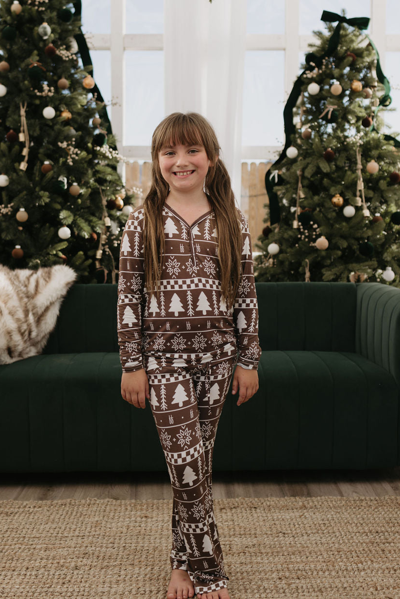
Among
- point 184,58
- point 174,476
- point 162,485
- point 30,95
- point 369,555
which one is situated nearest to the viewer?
point 174,476

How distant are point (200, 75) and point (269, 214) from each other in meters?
1.49

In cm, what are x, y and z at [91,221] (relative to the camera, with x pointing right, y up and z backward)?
(-63, 45, -357)

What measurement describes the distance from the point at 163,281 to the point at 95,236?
2.08 metres

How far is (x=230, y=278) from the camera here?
1.64 m

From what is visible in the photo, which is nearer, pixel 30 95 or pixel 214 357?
pixel 214 357

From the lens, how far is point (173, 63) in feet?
15.2

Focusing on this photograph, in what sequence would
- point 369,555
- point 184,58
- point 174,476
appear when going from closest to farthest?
point 174,476 < point 369,555 < point 184,58

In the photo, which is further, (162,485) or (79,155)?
(79,155)

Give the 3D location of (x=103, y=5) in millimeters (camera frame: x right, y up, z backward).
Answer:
(-786, 2406, -4916)

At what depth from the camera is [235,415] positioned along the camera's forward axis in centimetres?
253

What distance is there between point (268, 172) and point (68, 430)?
2.14 meters

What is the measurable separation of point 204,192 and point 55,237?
6.49 feet

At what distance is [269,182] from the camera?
3873 millimetres

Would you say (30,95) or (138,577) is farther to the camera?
(30,95)

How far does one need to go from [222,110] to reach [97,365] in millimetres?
2699

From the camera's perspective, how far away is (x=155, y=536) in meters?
2.12

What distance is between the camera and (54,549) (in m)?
2.03

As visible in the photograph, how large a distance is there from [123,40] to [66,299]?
2.75 m

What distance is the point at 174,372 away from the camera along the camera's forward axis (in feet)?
5.21

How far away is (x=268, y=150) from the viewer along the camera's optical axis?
16.2 ft

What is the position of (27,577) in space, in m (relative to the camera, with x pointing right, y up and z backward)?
(-0.52, -0.83, -1.87)

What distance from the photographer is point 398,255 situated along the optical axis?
3.69 m
